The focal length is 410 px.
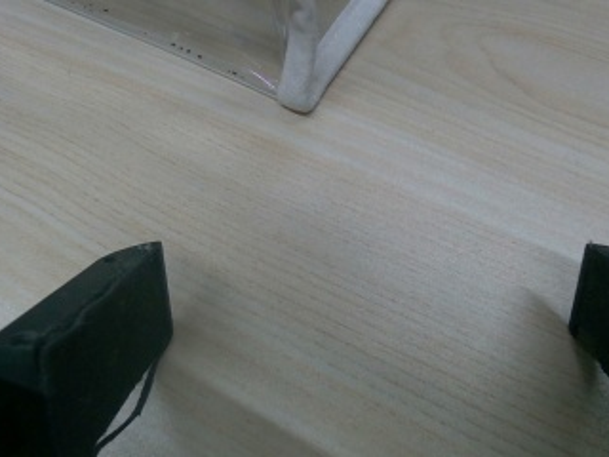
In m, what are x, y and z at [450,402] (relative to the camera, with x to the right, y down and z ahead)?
(0.032, 0.039, 0.089)

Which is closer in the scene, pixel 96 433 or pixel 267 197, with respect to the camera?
pixel 96 433

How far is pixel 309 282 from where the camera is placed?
104 mm

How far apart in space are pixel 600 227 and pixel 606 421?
0.162 ft

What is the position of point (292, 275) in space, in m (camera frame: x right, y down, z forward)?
(-0.003, 0.012, 0.105)

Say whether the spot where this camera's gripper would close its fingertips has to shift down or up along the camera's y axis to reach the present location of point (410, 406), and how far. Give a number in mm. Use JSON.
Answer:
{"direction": "down", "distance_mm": 31}

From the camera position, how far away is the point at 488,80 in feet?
0.430

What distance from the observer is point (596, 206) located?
0.109 metres

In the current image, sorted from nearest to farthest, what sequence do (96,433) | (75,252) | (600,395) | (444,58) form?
(96,433), (600,395), (75,252), (444,58)

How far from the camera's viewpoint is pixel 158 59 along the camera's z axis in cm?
14.3

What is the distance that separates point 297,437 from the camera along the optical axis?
88 mm

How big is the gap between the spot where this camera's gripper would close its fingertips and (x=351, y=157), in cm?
3.1

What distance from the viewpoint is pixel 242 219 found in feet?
0.371

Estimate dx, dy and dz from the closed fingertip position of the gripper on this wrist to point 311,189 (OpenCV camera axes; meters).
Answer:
(-0.014, -0.019, 0.005)

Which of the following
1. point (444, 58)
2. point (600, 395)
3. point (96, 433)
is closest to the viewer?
point (96, 433)

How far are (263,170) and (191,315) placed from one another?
0.146ft

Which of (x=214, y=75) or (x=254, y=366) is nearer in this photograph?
(x=254, y=366)

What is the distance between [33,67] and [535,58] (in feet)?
0.556

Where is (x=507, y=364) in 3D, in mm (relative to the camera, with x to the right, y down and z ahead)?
(47, 32, 92)

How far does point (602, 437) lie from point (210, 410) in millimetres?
85

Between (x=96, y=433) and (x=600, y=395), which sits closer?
(x=96, y=433)

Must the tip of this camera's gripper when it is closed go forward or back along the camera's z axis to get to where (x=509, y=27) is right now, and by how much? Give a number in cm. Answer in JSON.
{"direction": "forward", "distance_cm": 3.1}

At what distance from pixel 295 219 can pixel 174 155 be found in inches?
1.68

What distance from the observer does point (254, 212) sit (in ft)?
0.374

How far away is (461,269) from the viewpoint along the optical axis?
0.338 feet

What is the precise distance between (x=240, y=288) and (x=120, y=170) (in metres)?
0.052

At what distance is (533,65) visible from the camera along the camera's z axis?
133 millimetres
